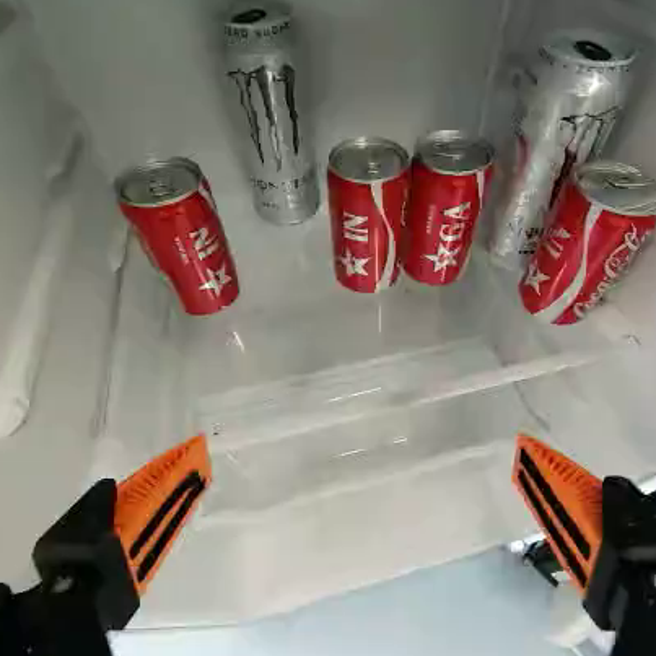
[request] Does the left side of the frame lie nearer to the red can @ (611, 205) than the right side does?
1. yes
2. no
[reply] 2.
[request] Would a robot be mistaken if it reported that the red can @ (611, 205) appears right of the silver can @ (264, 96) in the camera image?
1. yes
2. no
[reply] 2.
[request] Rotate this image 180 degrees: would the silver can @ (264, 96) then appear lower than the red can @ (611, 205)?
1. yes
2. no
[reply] 1.
